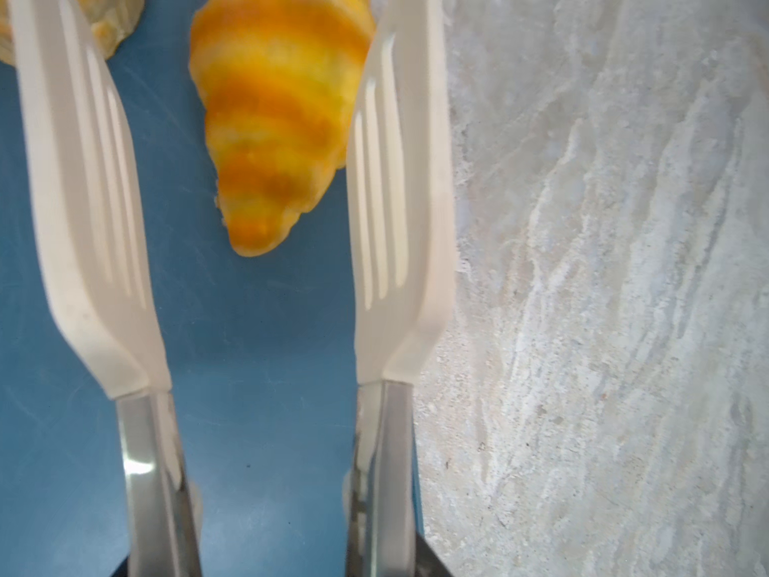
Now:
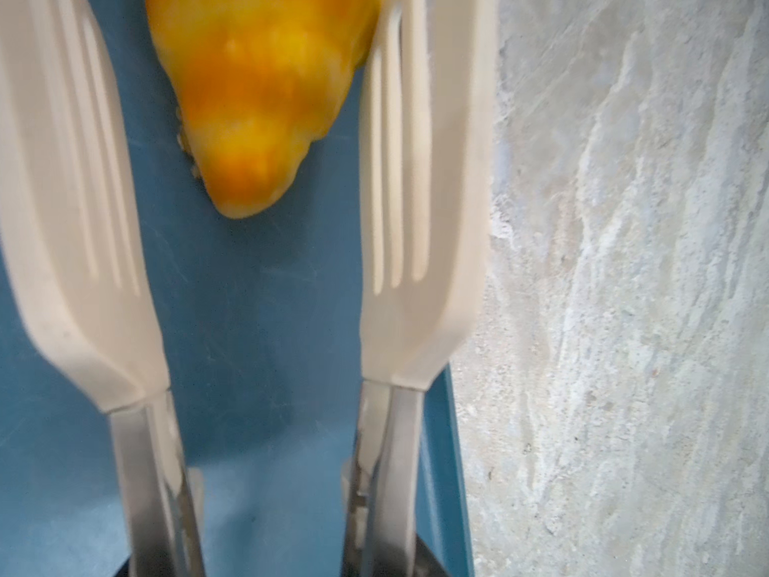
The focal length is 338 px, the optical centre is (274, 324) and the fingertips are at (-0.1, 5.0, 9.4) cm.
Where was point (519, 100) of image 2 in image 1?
[477, 168]
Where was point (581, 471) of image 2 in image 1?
[532, 474]
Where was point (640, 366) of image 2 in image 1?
[589, 389]
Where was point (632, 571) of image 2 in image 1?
[584, 575]
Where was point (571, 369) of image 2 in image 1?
[522, 384]
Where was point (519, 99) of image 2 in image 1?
[477, 167]
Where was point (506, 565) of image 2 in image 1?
[461, 546]
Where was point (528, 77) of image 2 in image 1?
[485, 151]
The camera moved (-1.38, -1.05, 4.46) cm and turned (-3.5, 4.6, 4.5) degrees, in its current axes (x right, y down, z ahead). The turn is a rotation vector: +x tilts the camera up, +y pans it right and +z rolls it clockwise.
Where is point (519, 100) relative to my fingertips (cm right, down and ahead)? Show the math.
Match in image 1: (477, 168)
Lens distortion: small
Without the rotation = (477, 168) rotated by (3.5, -4.6, -4.5) degrees = (434, 135)
Shift in x = 434 - 519 = -85 px
Pixels from centre = 434 - 274 = 160 px
Depth = (focal length · move right - pixels from centre · move ahead) / shift = (338 · (-1.38) - 160 · 4.46) / (-85) = (-466.44 - 713.6) / (-85) = -1180.04 / (-85) = 13.9 cm
Right of the camera ≈ 10.1 cm
Down from the camera ≈ -8.6 cm
From the fingertips = (right, down, depth) - fingertips = (10.1, -8.6, 13.9) - (-0.1, 5.0, 9.4) = (10.2, -13.6, 4.5) cm
Between the fingers? no
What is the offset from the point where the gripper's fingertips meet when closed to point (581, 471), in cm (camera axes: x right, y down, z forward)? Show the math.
Match in image 1: (532, 474)
Lens distortion: small
Without the rotation = (532, 474) rotated by (3.5, -4.6, -4.5) degrees = (496, 425)
Shift in x = 496 - 581 = -85 px
Pixels from centre = 496 - 274 = 222 px
Depth = (focal length · move right - pixels from centre · move ahead) / shift = (338 · (-1.38) - 222 · 4.46) / (-85) = (-466.44 - 990.12) / (-85) = -1456.56 / (-85) = 17.1 cm
Right of the camera ≈ 15.6 cm
Down from the camera ≈ 6.9 cm
From the fingertips = (right, down, depth) - fingertips = (15.6, 6.9, 17.1) - (-0.1, 5.0, 9.4) = (15.7, 1.9, 7.7) cm
Between the fingers? no
